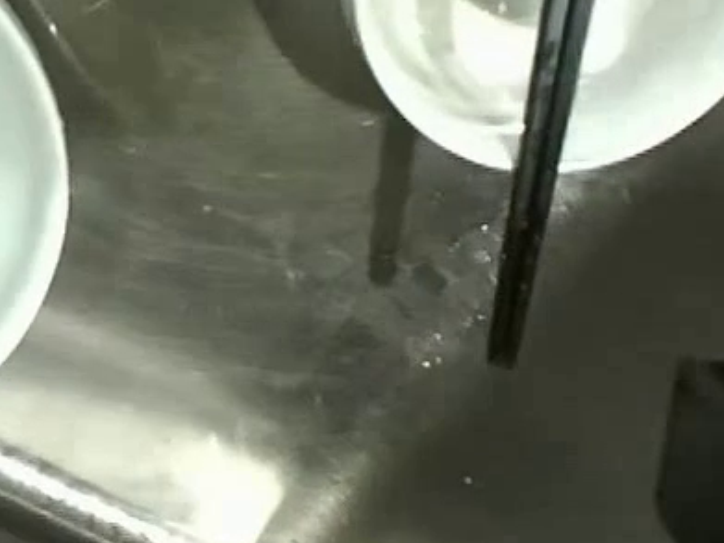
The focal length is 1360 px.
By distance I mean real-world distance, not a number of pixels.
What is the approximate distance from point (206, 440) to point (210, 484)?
0.060 ft

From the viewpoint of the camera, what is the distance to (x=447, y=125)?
0.37 meters

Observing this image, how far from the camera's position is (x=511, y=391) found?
0.49 m

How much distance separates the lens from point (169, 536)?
0.49 metres

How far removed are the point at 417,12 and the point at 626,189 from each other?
0.11 m

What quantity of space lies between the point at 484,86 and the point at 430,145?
4.8cm

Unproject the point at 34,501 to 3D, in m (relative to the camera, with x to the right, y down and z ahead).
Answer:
(-0.115, 0.082, 0.470)

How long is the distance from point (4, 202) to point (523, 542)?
0.23 metres

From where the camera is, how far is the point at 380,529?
50.1 centimetres

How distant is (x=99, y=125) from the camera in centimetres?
43.4

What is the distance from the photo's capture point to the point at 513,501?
0.51m

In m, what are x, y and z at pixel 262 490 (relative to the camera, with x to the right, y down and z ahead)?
(-0.036, 0.079, 0.497)

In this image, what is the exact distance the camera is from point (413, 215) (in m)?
0.47

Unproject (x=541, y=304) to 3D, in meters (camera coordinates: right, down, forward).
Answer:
(0.058, 0.011, 0.480)

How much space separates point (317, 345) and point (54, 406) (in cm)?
9.4

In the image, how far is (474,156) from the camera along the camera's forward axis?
1.224 feet

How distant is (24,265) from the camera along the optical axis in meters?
0.38
